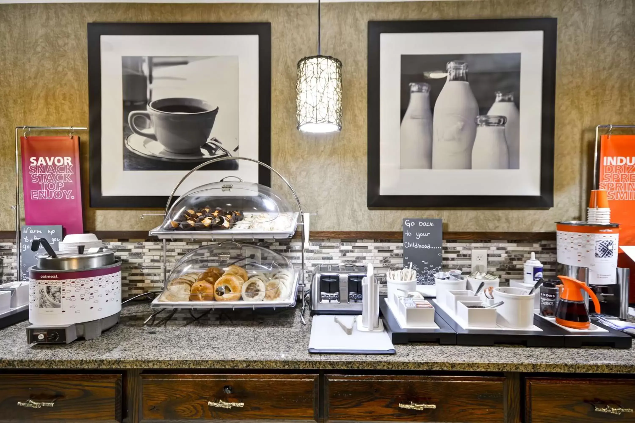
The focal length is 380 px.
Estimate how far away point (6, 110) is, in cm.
172.2
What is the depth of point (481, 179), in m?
1.67
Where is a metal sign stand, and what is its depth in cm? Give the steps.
Pixel: (17, 179)
Endpoints: (16, 279), (41, 127)
Size in the image = sqrt((41 - 16)^2 + (279 - 127)^2) = 154 px
Actual size ≈ 70.0 cm
Depth = focal length * actual size / size in the image = 380 * 70.0 / 154 = 172.7 cm
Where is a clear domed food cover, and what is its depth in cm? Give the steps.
Pixel: (228, 213)
Endpoints: (150, 232), (298, 213)
Size in the image = sqrt((298 - 150)^2 + (232 - 213)^2) = 149 px
Actual size ≈ 58.1 cm
Depth = focal length * actual size / size in the image = 380 * 58.1 / 149 = 148.2 cm
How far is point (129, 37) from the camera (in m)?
1.69
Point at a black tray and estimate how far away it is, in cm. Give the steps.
Pixel: (507, 336)
Endpoints: (437, 313), (563, 339)
Size in the image = sqrt((563 - 437)^2 + (339 - 313)^2) = 129 px
Actual size ≈ 41.7 cm
Depth = focal length * actual size / size in the image = 380 * 41.7 / 129 = 122.8 cm
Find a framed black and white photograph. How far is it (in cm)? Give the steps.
Pixel: (461, 113)
Endpoints: (407, 206), (516, 19)
Size in the image = sqrt((516 - 407)^2 + (206 - 19)^2) = 216 px
Actual size ≈ 95.5 cm
Depth = focal length * actual size / size in the image = 380 * 95.5 / 216 = 168.0 cm
